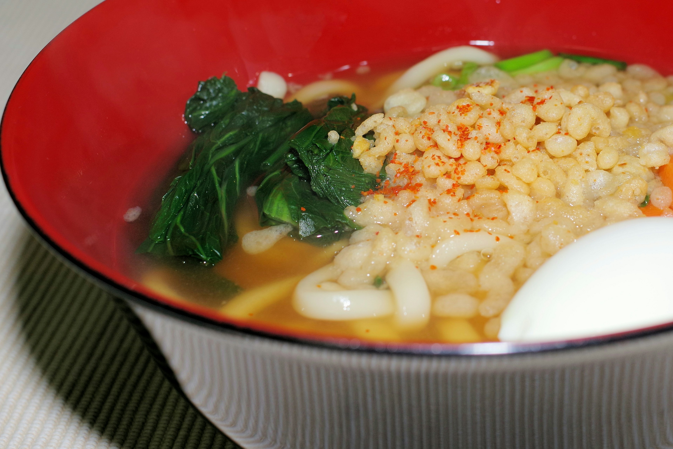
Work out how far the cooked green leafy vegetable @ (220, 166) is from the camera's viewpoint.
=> It's about 27 cm away.
